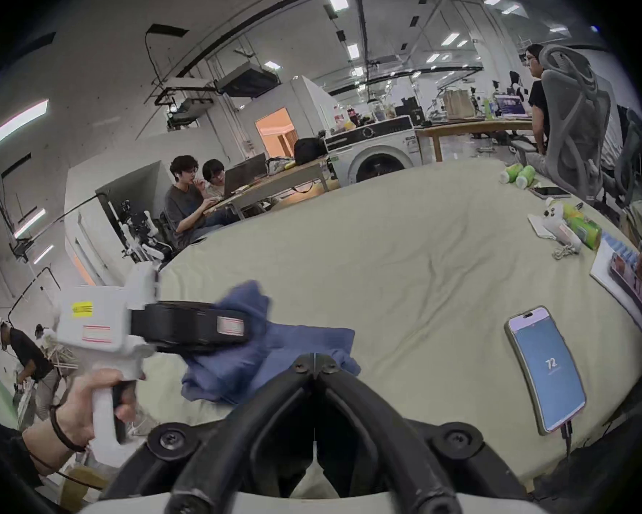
What depth does the camera see pixel column 397, row 146 at?
[A] 67 centimeters
[B] 115 centimeters
B
Which lies at a shorter distance from the camera: pixel column 452, row 385 or pixel column 147, row 247?
[A] pixel column 452, row 385
[B] pixel column 147, row 247
A
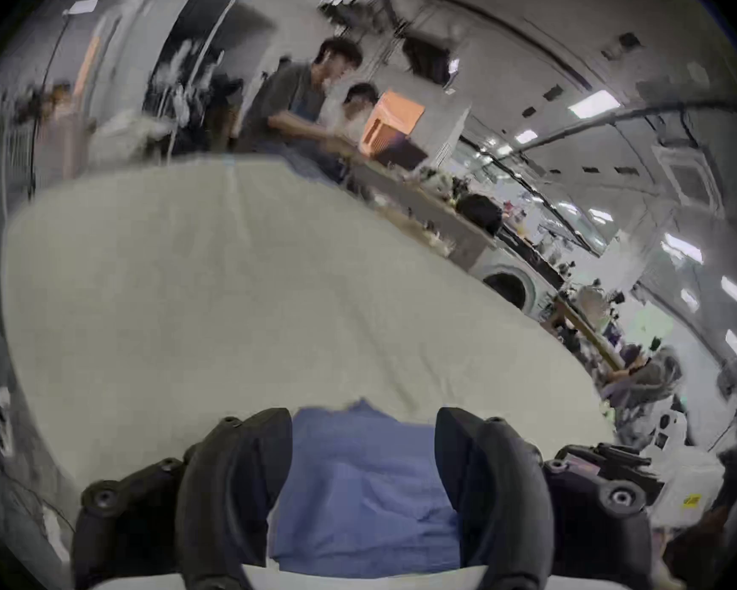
What depth does the camera see pixel column 205, row 419 at?
[A] 32 centimeters
[B] 17 centimeters
B
Which lies at a shorter distance from the camera: pixel column 329, row 425 or pixel column 340, row 248?
[A] pixel column 340, row 248
[B] pixel column 329, row 425
B
